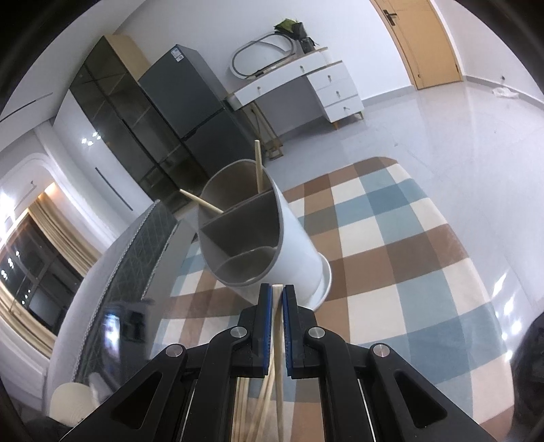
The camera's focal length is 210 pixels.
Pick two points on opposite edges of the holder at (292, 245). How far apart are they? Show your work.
Actual size: about 11.1 cm
Edge pixels: (209, 268), (297, 218)
Apparent size = sqrt((297 - 209)^2 + (268 - 218)^2) = 101 px
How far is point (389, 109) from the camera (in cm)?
143.8
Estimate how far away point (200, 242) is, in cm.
23.3
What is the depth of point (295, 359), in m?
0.068
